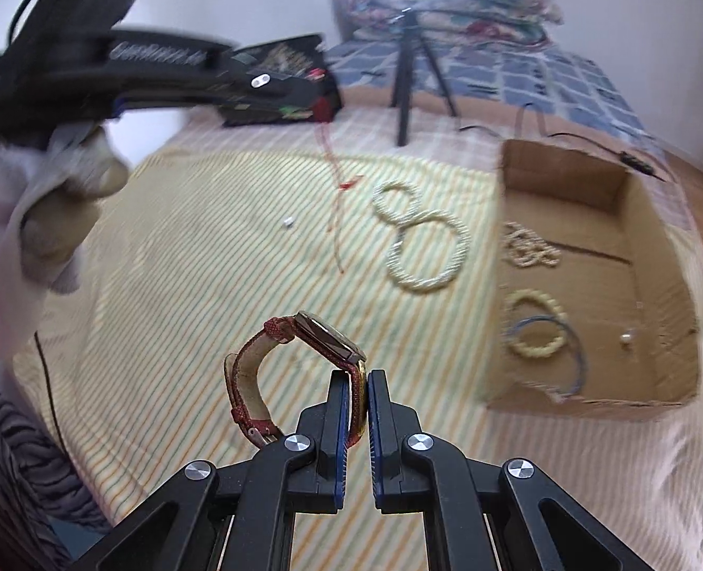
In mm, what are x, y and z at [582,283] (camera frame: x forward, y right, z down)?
(237, 206, -3)

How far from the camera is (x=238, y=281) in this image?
0.297 m

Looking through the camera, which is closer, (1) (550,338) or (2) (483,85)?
(1) (550,338)

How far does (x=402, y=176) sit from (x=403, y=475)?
0.338 meters

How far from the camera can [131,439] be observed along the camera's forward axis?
21.3 cm

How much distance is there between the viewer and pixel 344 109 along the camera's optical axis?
49.9cm

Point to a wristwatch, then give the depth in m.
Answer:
(330, 341), 0.124 m

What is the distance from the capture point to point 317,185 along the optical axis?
0.366 metres

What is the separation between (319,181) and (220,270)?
0.510 ft

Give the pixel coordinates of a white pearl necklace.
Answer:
(425, 238)

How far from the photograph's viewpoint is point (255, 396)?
13.0 cm

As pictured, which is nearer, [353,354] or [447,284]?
[353,354]

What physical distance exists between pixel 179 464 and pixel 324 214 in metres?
0.273

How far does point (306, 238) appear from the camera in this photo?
0.317 meters

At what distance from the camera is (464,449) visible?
0.185 meters

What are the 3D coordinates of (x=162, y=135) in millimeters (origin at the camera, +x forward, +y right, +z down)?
(544, -397, -317)

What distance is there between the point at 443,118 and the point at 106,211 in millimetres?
577

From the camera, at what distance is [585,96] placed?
567 millimetres

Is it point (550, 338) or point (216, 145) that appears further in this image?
point (216, 145)
